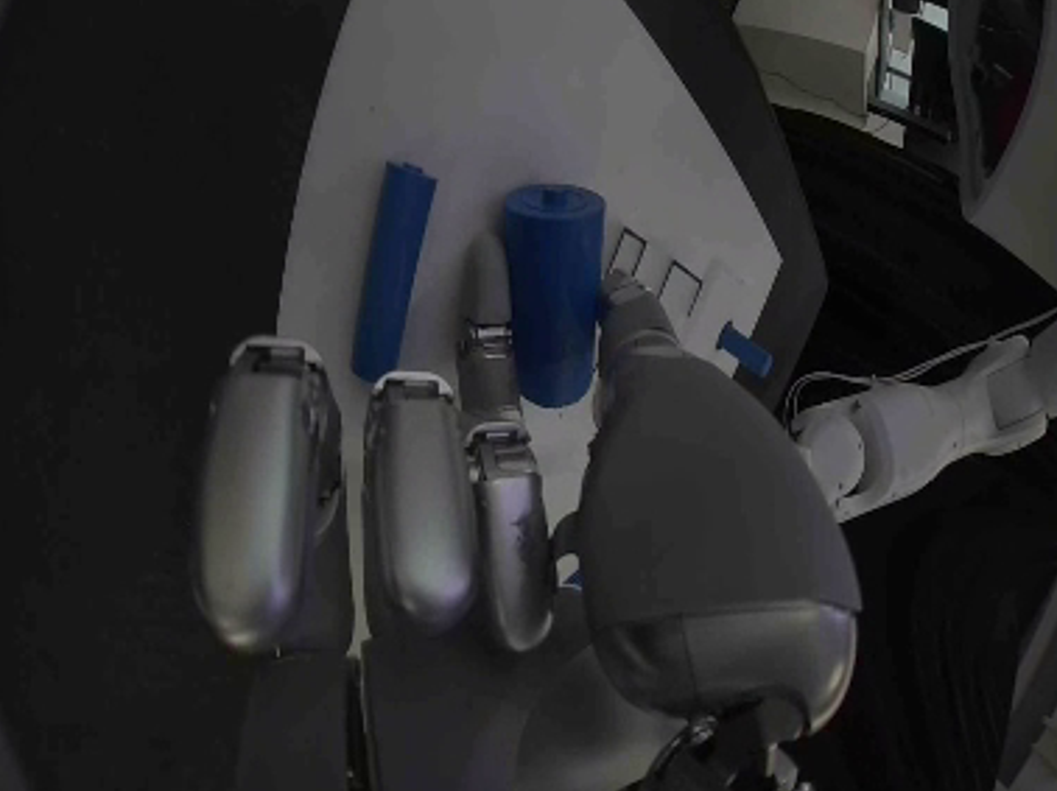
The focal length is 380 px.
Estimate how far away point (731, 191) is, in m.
0.220
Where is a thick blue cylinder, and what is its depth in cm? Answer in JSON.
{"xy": [552, 289], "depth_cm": 11.6}
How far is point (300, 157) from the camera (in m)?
0.081
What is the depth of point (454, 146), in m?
0.105
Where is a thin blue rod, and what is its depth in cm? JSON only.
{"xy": [390, 261], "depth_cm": 9.3}
